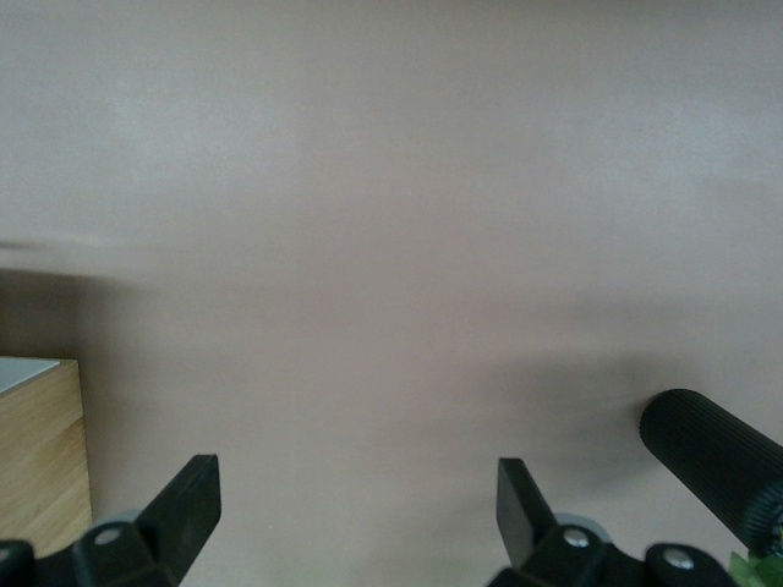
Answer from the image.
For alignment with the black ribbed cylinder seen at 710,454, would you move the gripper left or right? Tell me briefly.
Right.
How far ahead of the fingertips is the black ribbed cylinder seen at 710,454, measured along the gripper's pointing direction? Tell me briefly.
Approximately 11.1 inches.
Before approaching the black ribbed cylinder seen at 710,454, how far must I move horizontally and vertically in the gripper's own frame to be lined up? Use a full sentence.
It's 12.8 inches right and 5.1 inches down in the gripper's frame.
